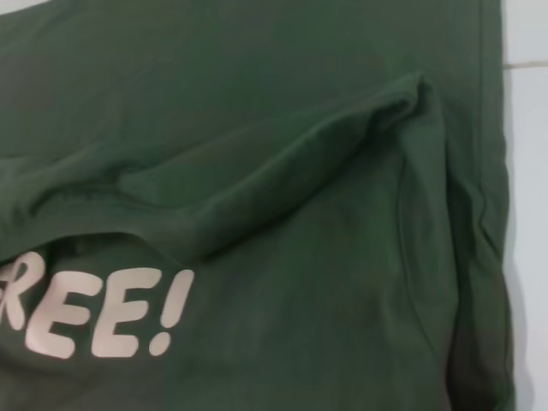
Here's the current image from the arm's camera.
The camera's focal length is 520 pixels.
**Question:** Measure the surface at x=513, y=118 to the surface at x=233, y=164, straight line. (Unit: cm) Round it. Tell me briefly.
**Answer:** distance from the surface at x=513, y=118 to the surface at x=233, y=164 is roughly 17 cm

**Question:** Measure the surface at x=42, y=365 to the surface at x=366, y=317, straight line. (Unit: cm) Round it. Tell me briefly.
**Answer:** distance from the surface at x=42, y=365 to the surface at x=366, y=317 is roughly 20 cm

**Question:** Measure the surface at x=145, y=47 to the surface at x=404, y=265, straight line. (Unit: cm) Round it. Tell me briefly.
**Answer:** distance from the surface at x=145, y=47 to the surface at x=404, y=265 is roughly 31 cm

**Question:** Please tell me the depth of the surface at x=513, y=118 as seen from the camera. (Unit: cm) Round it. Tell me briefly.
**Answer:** Relative to the camera, the surface at x=513, y=118 sits at a depth of 28 cm.

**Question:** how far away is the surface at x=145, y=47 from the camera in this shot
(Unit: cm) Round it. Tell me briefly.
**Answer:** From where the picture was taken, the surface at x=145, y=47 is about 45 cm away.

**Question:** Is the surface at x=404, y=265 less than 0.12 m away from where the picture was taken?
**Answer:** Nope.

